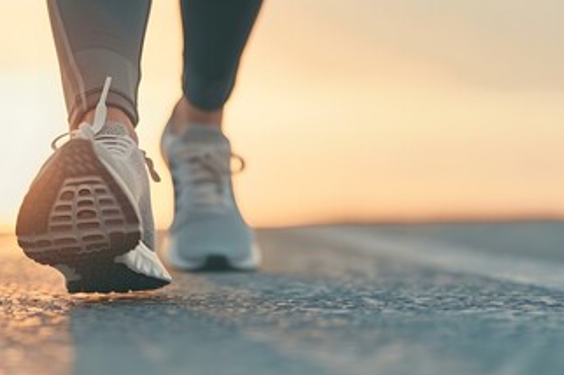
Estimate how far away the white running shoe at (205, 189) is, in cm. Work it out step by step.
Edge pixels: (207, 125), (214, 269)
True span parallel to the image plane ~ 34.6 cm
Span in the image = sqrt((214 - 207)**2 + (269 - 125)**2) = 144 px
Focal length ~ 1450 px
Distance from the camera = focal length * true span / span in the image = 1450 * 34.6 / 144 = 348.4 cm
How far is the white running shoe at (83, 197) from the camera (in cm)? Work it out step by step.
Edge pixels: (108, 76), (108, 292)
True span parallel to the image plane ~ 30.4 cm
Span in the image = 292 - 76 = 216 px
Distance from the camera = focal length * true span / span in the image = 1450 * 30.4 / 216 = 204.1 cm
